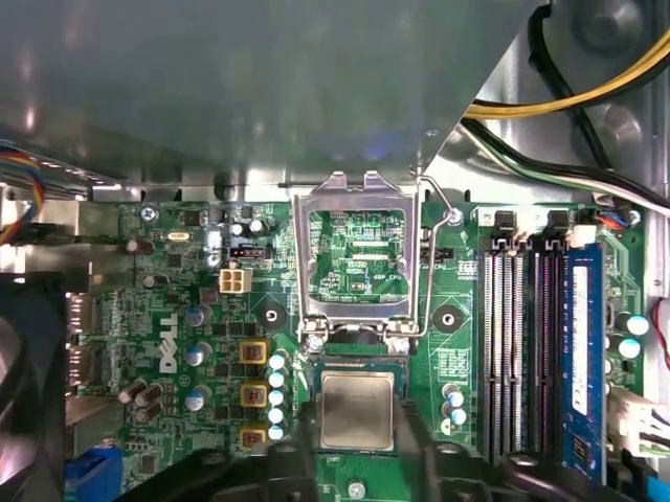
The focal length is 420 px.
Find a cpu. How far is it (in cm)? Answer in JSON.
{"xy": [356, 411], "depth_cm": 17.0}
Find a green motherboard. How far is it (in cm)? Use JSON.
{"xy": [188, 313], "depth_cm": 17.3}
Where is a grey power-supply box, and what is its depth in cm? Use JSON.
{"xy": [263, 84], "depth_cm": 8.1}
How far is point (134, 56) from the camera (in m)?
0.07
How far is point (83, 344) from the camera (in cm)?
18.4
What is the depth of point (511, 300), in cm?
17.0
